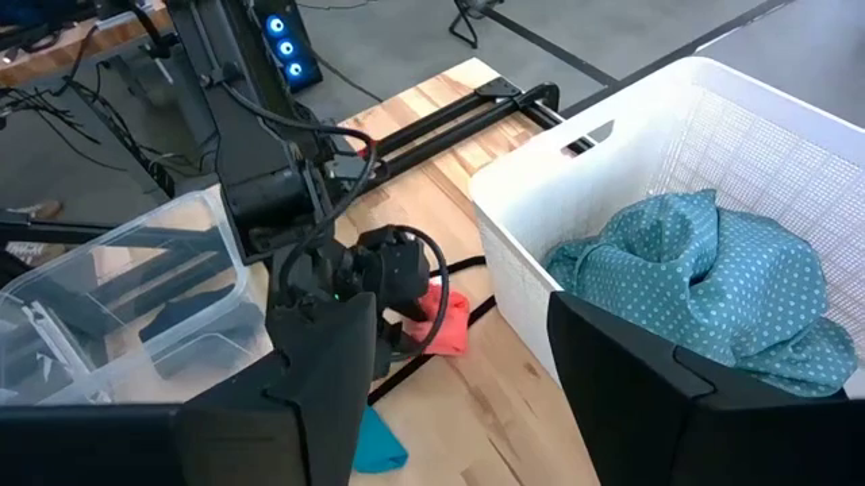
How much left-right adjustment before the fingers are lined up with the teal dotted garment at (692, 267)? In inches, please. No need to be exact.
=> That's 7 inches to the right.
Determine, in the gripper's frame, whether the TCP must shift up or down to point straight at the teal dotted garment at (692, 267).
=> You'd move down.
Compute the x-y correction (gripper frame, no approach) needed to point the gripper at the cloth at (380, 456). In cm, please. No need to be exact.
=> Go 6 centimetres to the left and 32 centimetres down.
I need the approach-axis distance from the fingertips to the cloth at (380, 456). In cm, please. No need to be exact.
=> Around 25 centimetres to go.
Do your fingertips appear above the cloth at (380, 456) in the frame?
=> Yes.
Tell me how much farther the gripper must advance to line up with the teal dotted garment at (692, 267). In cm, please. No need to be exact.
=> Estimated 20 centimetres.
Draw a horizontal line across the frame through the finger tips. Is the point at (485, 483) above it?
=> No.
